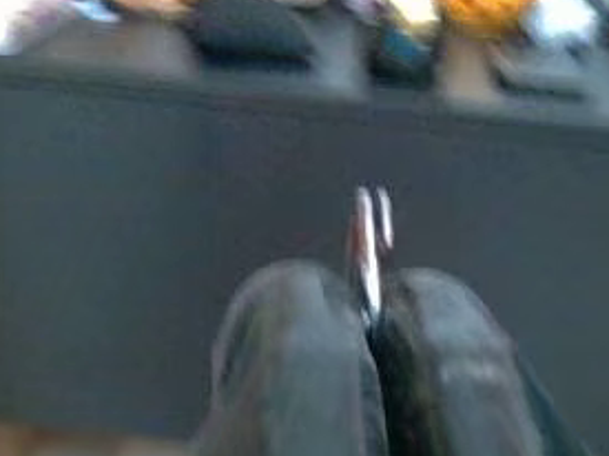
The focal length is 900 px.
Judging by eye, the spot at pixel [151, 27] is 0.804 meters from the camera.
The camera is separated from the spot at pixel [384, 7] by 0.727 meters.
From the viewpoint of this photo, the spot at pixel [38, 410] is 0.806 meters away.
Between the spot at pixel [503, 85] and the spot at pixel [459, 21], the one that comes first in depth is the spot at pixel [503, 85].
The direct distance between the spot at pixel [570, 43] and the spot at pixel [503, 85] works out to 0.177 meters.
Looking through the camera, the spot at pixel [570, 43] is about 0.872 meters away.
The distance from the camera to the spot at pixel [34, 7] is 0.739 meters.
